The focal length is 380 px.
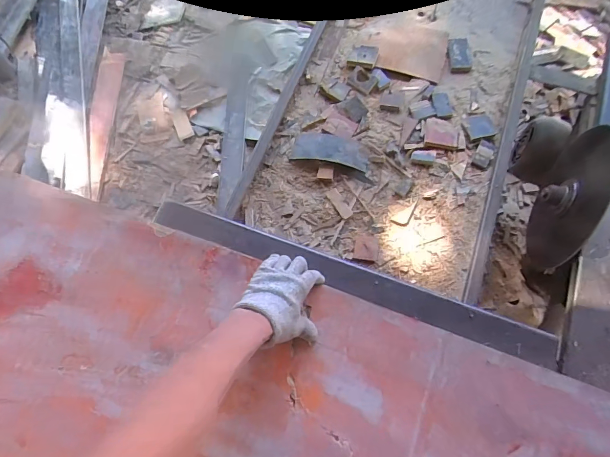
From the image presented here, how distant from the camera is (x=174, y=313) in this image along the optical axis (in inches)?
24.49

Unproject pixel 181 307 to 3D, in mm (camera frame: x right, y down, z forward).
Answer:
(-205, 131, 624)

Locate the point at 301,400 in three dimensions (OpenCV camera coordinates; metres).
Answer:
(-0.006, 0.258, 0.565)

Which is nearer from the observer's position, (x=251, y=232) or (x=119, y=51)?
(x=251, y=232)

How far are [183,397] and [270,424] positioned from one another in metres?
0.272

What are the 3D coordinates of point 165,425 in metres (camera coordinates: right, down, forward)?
(-0.109, 0.153, 0.293)

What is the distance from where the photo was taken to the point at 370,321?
1.952ft

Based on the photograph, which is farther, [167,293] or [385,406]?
[167,293]

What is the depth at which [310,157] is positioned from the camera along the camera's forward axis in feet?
2.610

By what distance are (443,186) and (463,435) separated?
0.437 m

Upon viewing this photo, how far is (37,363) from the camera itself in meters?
0.607

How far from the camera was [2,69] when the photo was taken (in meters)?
1.651

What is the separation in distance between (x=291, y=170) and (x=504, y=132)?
44.5 centimetres

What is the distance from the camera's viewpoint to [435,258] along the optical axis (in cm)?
70.2

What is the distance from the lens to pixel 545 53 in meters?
1.238

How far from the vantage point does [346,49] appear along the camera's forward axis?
888mm

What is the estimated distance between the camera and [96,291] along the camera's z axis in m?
0.644

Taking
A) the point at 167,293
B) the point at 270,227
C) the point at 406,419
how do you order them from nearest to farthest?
the point at 406,419, the point at 167,293, the point at 270,227

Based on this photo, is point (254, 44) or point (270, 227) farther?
point (254, 44)

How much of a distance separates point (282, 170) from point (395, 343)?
1.350 feet

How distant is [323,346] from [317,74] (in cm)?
60.2

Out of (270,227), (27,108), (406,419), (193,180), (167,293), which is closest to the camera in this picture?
(406,419)
